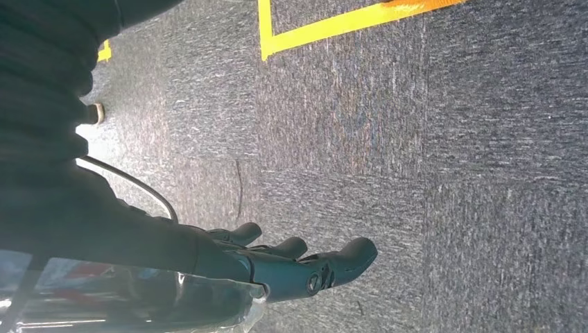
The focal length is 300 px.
lens-to-spot at column 349, row 291 distance ... 76.6 centimetres
lens-to-spot at column 428, row 161 distance ... 59.8 centimetres
lens-to-spot at column 119, row 109 distance ... 133.5 centimetres
lens-to-spot at column 586, row 171 distance ... 46.2 centimetres
